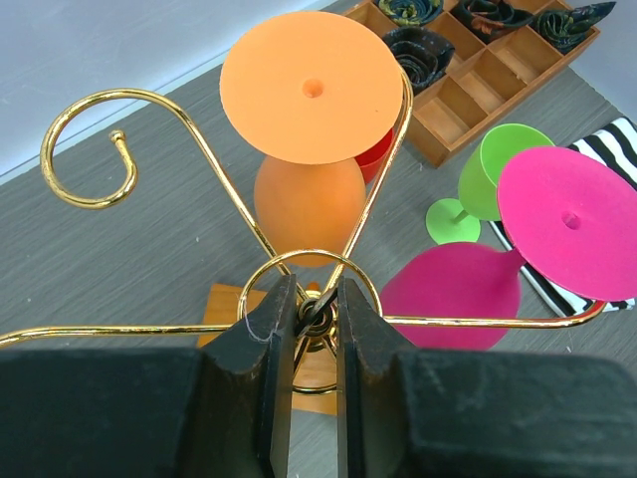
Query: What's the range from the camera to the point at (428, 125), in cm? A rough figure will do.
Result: about 51 centimetres
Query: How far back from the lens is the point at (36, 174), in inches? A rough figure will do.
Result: about 20 inches
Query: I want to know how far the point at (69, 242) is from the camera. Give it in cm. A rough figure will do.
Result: about 47 centimetres
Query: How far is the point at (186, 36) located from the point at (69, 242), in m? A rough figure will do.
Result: about 0.32 metres
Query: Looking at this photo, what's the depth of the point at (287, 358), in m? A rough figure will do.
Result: about 0.09 metres
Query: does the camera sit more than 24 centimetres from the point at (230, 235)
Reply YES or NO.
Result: YES
